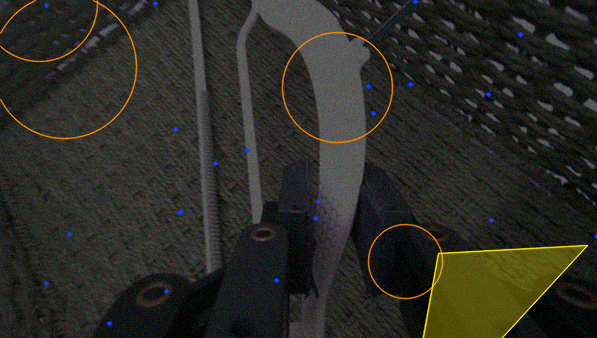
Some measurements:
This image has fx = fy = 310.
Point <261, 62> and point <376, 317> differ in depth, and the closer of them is point <376, 317>.
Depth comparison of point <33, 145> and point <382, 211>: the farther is point <33, 145>.
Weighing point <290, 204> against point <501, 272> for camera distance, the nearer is point <290, 204>.
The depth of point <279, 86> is 211 mm.
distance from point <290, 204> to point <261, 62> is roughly 169 mm
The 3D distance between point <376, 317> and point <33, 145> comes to 271 mm.
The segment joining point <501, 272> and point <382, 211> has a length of 121 mm.
